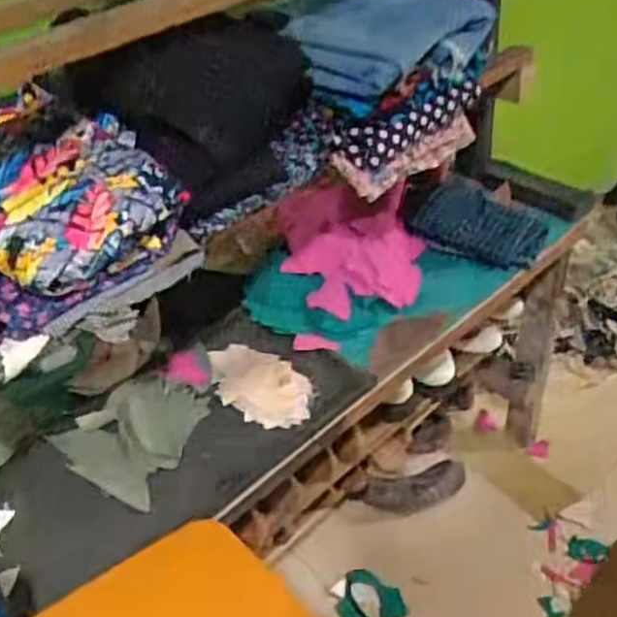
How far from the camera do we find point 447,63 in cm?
80.9

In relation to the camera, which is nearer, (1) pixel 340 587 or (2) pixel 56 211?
(2) pixel 56 211

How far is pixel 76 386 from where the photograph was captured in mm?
965

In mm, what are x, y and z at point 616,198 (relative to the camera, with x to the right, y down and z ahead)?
(972, -348, 2286)

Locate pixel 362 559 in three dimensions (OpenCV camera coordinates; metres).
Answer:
(0.104, 0.484, 1.402)

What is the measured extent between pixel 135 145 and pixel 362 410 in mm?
452

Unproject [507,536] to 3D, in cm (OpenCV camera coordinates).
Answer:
(39.4, 45.2, 144.0)

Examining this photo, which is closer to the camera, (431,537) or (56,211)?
(56,211)

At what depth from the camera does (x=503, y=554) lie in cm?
141.9

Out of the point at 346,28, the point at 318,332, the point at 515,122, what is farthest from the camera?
the point at 515,122

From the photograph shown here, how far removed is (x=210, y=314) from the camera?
1.080m

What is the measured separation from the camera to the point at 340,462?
1.117 metres

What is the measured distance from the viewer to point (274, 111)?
78.5cm

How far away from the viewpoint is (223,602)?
2.304ft

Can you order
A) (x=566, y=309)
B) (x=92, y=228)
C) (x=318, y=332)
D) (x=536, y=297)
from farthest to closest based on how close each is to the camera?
(x=566, y=309) → (x=536, y=297) → (x=318, y=332) → (x=92, y=228)

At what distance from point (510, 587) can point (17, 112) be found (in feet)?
3.864

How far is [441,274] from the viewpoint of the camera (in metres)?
1.076

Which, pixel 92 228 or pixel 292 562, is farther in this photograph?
pixel 292 562

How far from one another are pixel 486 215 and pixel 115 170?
0.676 m

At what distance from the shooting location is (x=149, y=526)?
2.696 feet

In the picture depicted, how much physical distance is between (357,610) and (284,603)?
0.663 meters

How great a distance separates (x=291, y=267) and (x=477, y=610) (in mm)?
740

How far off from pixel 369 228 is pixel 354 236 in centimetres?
2.9
